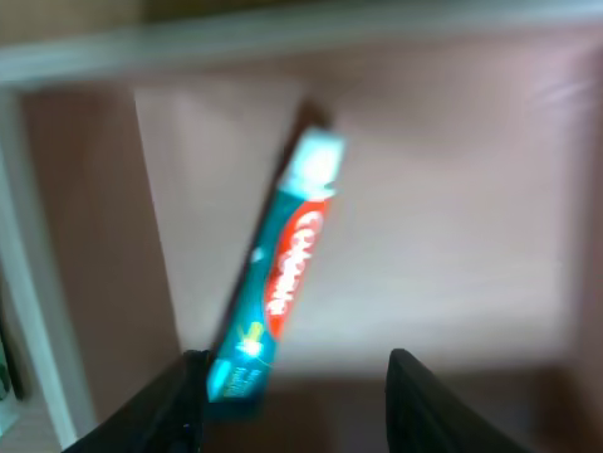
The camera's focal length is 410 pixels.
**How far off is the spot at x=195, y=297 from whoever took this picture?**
About 7.6 in.

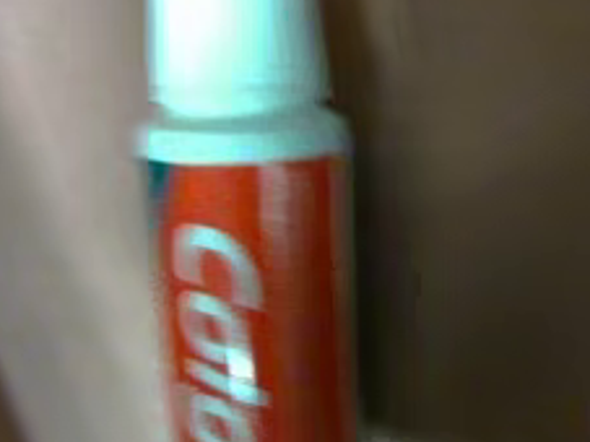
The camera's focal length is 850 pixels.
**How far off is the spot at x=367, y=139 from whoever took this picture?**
About 4.1 in.

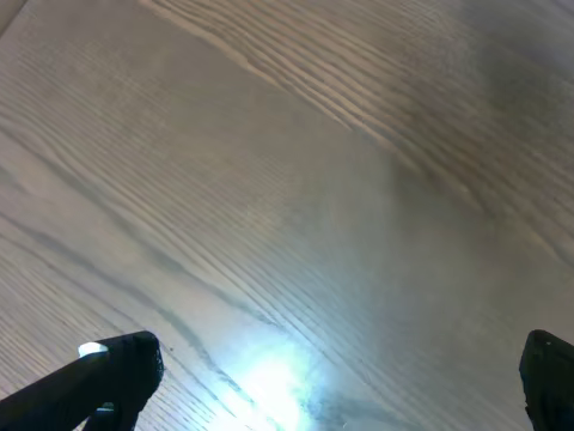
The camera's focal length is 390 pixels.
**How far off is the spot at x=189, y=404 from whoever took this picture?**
About 14.1 in.

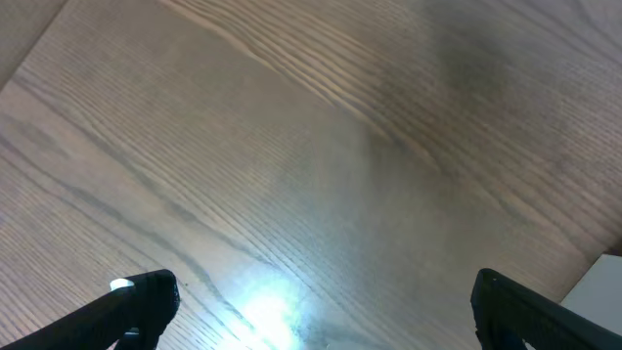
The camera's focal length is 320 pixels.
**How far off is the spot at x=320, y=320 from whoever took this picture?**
About 13.1 in.

